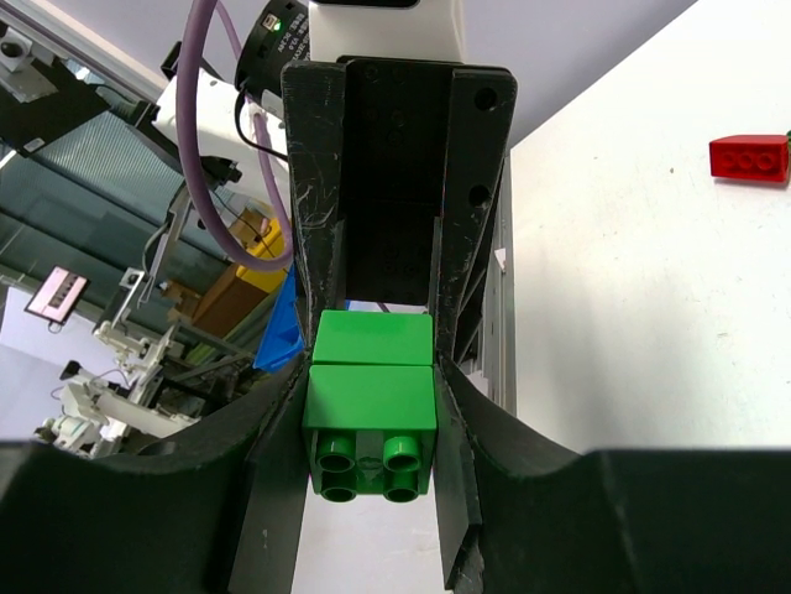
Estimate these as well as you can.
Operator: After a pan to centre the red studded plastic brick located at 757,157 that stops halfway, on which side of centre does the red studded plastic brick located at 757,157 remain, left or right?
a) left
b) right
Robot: b
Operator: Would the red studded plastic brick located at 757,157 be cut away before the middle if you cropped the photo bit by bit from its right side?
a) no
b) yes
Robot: b
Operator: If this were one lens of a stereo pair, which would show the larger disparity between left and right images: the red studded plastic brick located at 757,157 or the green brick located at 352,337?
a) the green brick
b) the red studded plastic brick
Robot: a
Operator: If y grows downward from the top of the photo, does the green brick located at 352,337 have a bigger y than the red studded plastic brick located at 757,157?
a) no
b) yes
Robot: b
